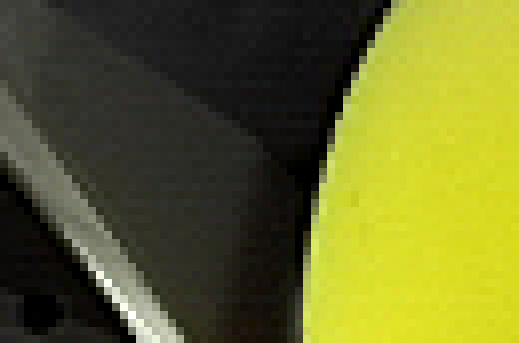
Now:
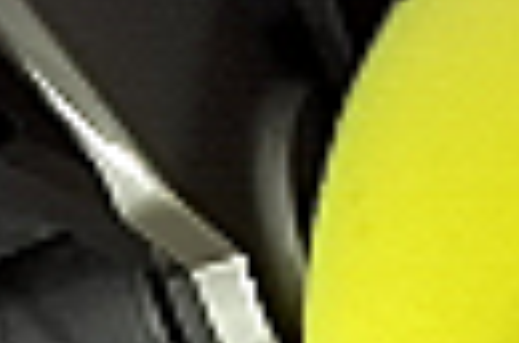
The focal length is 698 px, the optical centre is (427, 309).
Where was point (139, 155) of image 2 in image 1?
[175, 332]
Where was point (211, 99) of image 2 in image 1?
[248, 265]
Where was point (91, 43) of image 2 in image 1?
[138, 224]
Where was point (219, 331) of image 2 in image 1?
out of view
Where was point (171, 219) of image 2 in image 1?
out of view
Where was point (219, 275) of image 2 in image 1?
out of view
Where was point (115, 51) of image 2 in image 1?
[160, 229]
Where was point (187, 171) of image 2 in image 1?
out of view
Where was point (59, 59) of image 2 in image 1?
[107, 243]
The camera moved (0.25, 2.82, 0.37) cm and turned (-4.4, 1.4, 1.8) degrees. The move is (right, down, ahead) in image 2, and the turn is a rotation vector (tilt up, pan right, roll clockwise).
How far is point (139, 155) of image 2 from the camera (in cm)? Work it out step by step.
In image 1: (175, 332)
Lens distortion: small
Without the rotation = (175, 332) rotated by (4.4, -1.4, -1.8) degrees = (156, 287)
Shift in y = 287 − 155 = 132 px
Pixels from centre = 287 − 309 = -22 px
Depth = (focal length × move down − pixels from centre × move ahead) / shift = (698 × 2.82 − (-22) × 0.37) / 132 = (1968.36 − (-8.14)) / 132 = 1976.5 / 132 = 15.0 cm
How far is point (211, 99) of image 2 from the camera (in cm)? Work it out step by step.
In image 1: (248, 265)
Lens distortion: small
Without the rotation = (248, 265) rotated by (4.4, -1.4, -1.8) degrees = (226, 216)
Shift in y = 216 − 99 = 117 px
Pixels from centre = 216 − 309 = -93 px
Depth = (focal length × move down − pixels from centre × move ahead) / shift = (698 × 2.82 − (-93) × 0.37) / 117 = (1968.36 − (-34.41)) / 117 = 2002.77 / 117 = 17.1 cm
